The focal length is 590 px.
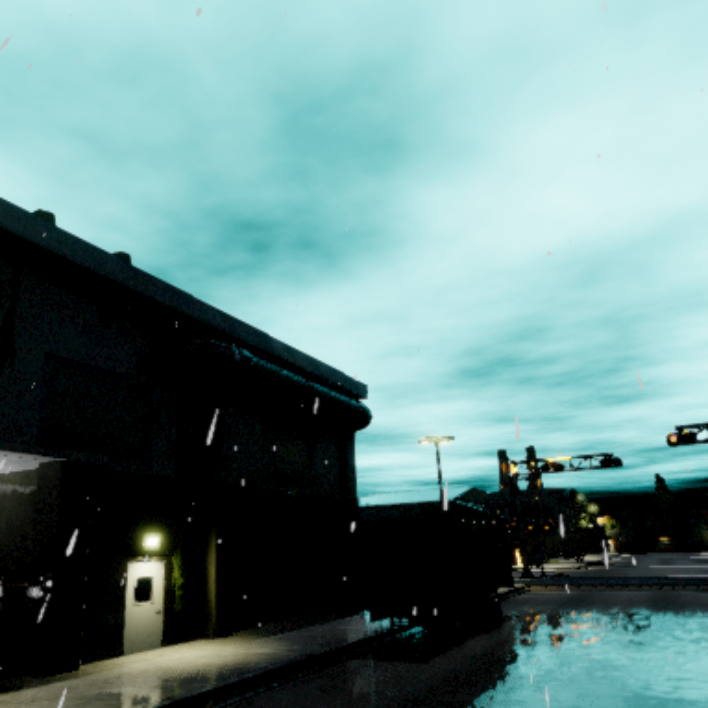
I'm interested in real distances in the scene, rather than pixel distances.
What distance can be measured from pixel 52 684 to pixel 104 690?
1.51 meters

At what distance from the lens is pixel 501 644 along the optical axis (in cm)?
1766

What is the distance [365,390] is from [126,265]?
16145 millimetres

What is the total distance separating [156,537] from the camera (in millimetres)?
16751

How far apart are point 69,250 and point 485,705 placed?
45.5 feet

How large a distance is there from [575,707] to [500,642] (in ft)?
24.9

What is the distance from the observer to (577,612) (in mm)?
25161

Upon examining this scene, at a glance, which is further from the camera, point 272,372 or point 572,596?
point 572,596

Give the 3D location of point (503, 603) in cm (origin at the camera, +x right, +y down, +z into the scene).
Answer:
(721, 1248, 2972)

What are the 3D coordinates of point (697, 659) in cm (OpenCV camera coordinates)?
(827, 751, 1505)

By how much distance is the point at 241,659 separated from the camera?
14.4m

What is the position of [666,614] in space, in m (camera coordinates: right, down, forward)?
(11.96, 10.24, 23.93)

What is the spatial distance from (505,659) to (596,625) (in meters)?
7.53

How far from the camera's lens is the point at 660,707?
35.3 feet

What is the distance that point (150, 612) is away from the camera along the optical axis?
1623 centimetres

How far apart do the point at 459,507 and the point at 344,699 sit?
6790 cm

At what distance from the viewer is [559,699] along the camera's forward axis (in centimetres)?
1132

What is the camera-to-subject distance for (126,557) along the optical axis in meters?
15.8

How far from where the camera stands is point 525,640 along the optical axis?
18.3 metres
